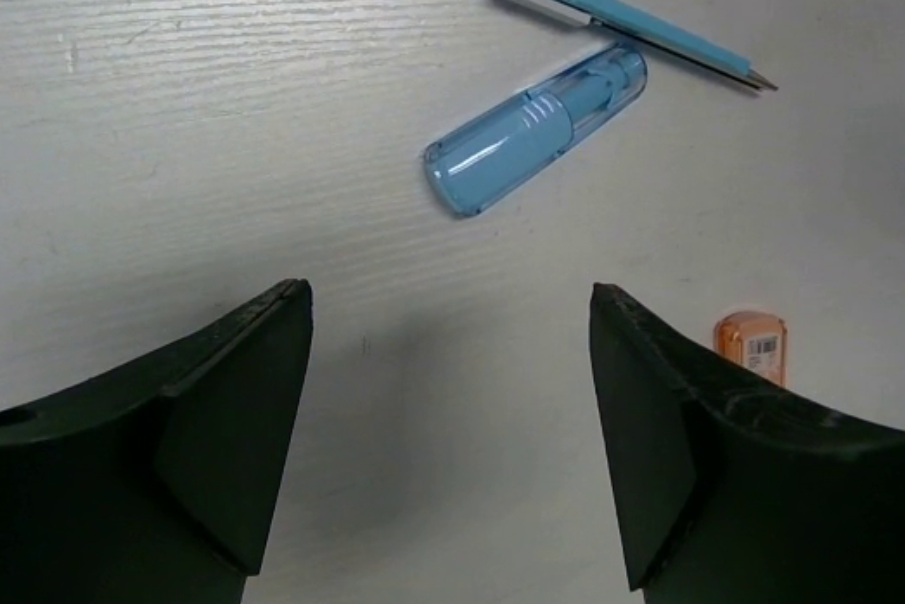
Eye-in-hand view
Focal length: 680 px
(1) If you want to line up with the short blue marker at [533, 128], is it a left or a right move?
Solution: right
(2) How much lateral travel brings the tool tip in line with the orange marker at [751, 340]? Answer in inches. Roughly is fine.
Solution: 4 in right
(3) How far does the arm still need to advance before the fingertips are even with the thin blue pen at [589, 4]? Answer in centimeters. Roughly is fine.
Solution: 11 cm
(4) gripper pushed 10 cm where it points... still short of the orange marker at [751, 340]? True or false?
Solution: false
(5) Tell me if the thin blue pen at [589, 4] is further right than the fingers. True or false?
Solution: true
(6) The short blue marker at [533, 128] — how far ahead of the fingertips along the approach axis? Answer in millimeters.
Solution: 82 mm
